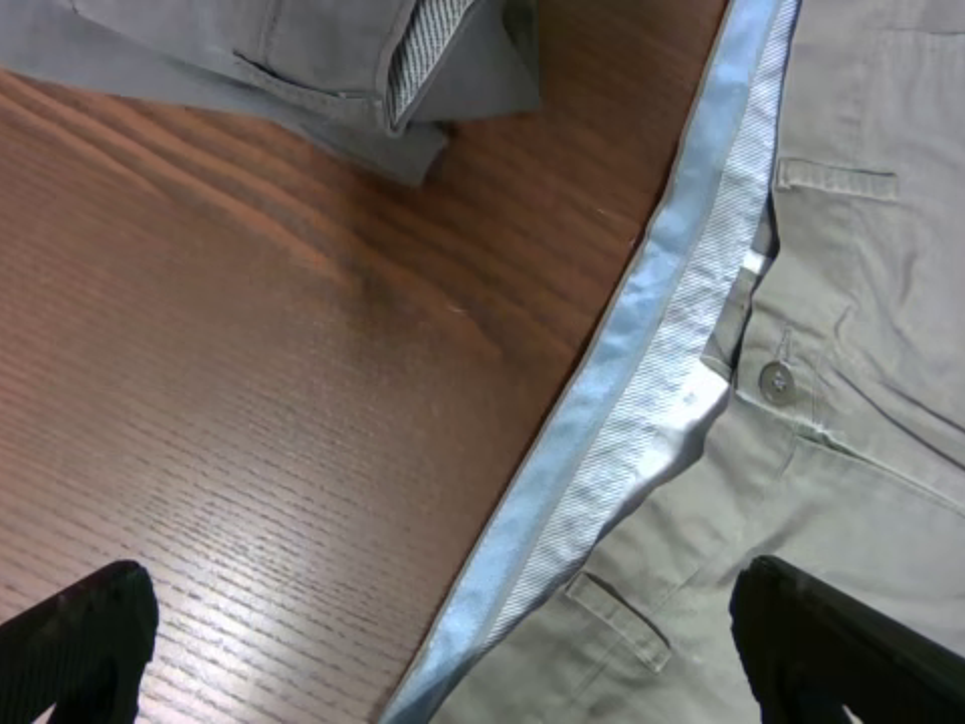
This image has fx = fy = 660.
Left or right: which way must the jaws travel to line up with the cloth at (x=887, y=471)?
right
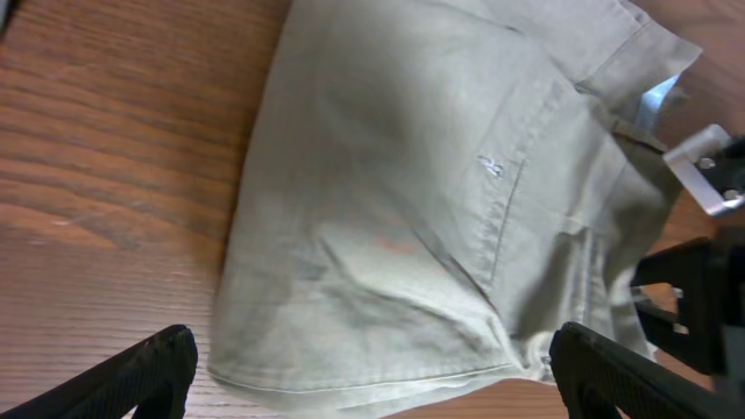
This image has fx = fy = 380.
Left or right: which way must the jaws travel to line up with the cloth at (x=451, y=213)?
right
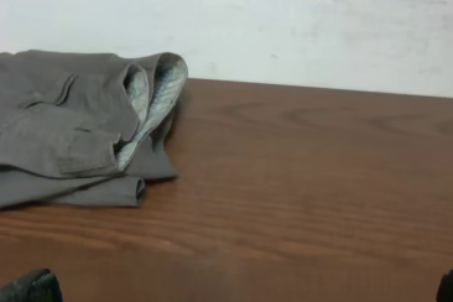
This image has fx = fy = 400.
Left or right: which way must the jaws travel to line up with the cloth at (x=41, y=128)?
left
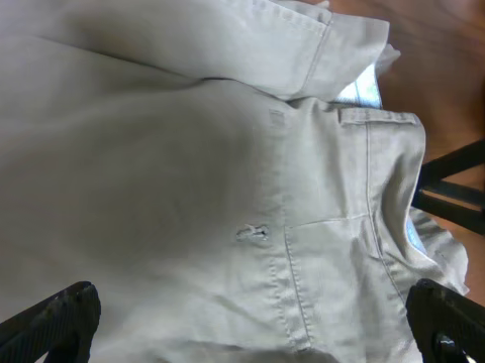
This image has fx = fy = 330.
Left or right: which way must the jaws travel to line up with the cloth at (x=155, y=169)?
left
